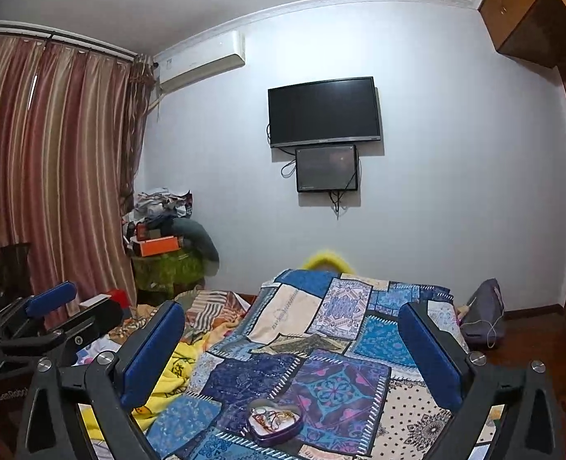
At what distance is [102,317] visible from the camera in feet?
0.369

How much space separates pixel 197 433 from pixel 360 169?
1564mm

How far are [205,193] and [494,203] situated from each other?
2135 mm

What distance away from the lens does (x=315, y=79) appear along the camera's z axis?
1535 mm

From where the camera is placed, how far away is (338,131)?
4.858 feet

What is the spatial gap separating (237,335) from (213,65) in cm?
196.6

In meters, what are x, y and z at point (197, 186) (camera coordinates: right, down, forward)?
(-0.699, -0.359, 1.971)

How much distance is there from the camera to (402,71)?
1318 millimetres

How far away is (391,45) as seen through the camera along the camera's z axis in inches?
51.32

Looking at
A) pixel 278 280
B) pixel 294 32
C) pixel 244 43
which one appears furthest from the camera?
pixel 244 43

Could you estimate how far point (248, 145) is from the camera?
1777 mm

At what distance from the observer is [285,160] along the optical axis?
1701 millimetres

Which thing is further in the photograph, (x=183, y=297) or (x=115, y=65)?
(x=115, y=65)

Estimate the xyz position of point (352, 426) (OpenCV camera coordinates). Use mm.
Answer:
(123, 354, 342)

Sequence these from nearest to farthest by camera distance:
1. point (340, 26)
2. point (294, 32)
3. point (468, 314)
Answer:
point (468, 314)
point (340, 26)
point (294, 32)

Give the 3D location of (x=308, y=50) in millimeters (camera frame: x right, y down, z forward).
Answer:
(180, -1314, 1509)

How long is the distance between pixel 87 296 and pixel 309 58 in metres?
2.369

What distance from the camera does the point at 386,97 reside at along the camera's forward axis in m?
1.394

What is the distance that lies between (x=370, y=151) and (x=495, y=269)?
121.5 centimetres

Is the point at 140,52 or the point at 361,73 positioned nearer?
the point at 361,73

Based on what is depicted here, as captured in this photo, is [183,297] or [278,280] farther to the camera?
[183,297]

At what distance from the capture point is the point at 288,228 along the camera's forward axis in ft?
5.786

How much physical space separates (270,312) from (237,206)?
117.4 cm
